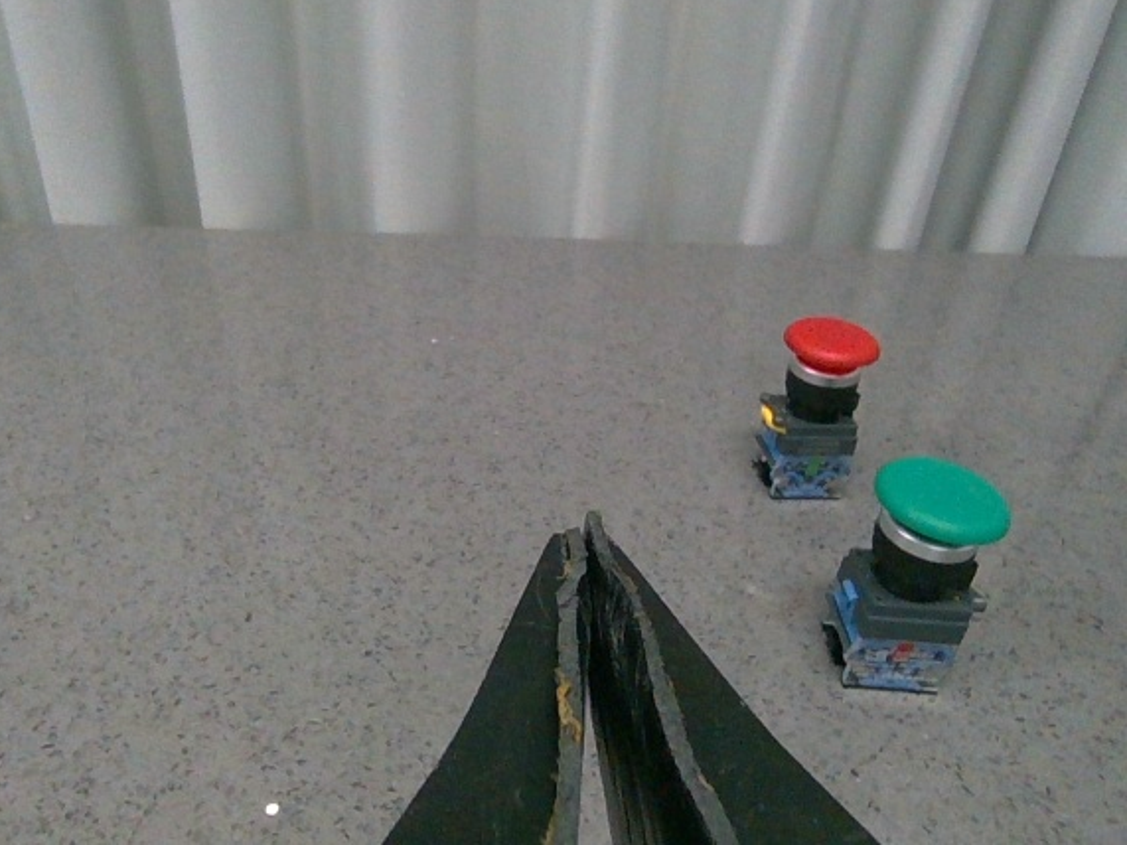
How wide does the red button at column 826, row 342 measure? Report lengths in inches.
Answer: 1.4
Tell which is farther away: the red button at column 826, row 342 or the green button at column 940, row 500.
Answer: red button
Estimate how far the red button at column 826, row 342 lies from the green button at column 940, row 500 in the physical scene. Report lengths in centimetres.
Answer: 10.3
